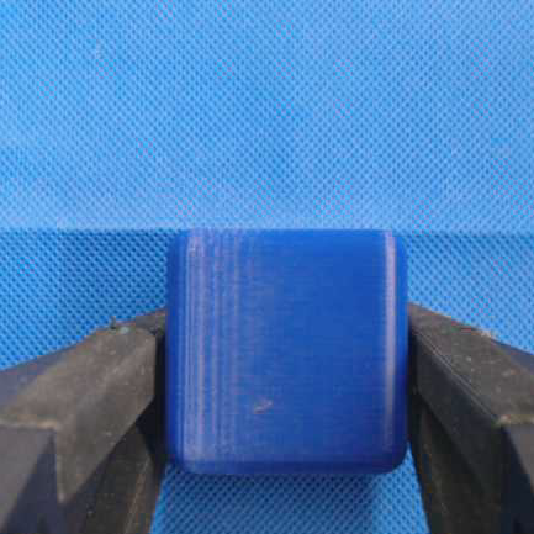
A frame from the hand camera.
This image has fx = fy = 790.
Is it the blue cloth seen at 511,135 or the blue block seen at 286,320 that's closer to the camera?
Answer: The blue block.
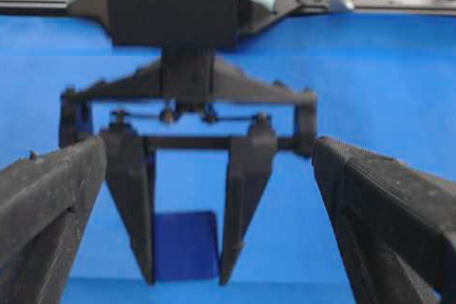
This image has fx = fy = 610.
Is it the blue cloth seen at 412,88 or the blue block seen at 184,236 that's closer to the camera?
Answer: The blue block.
